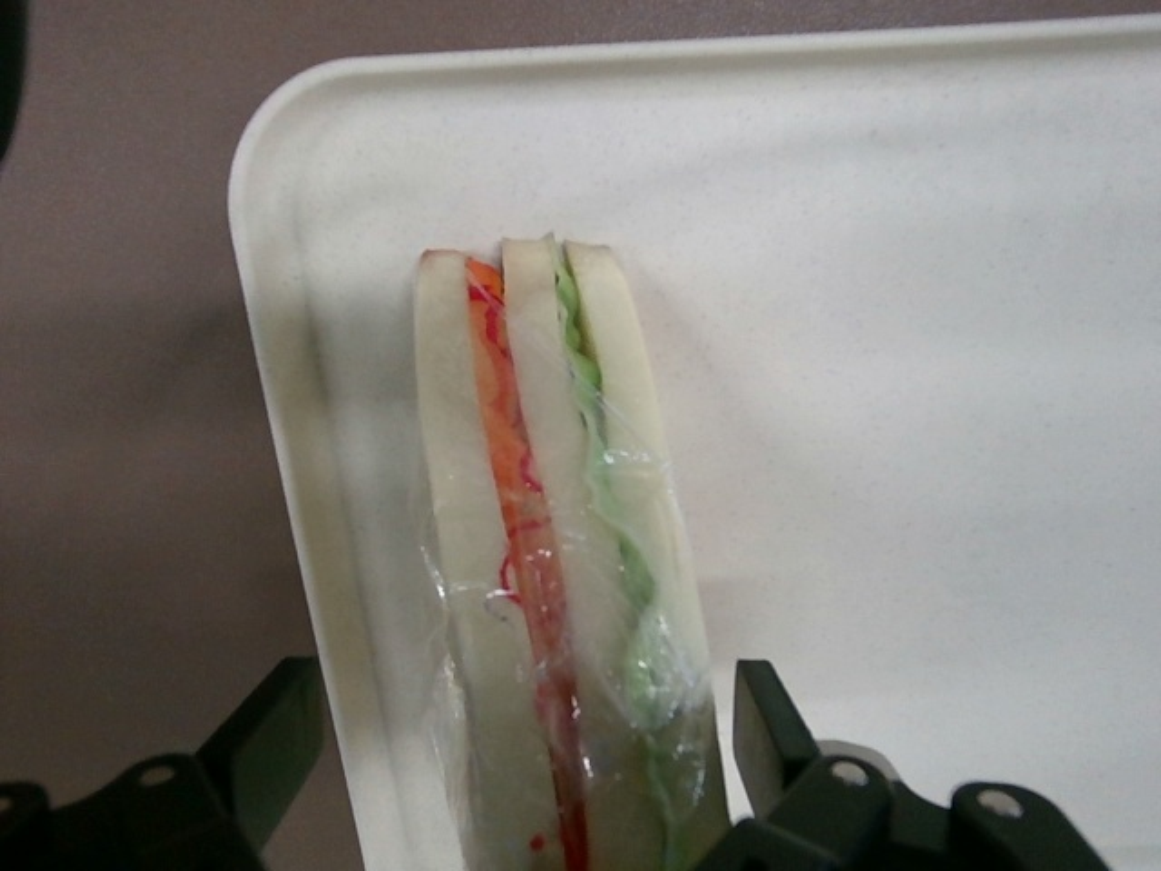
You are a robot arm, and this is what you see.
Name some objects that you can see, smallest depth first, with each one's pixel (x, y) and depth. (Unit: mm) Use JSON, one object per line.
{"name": "wrapped sandwich", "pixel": [585, 732], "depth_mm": 127}
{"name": "white tray", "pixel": [898, 293], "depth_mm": 173}

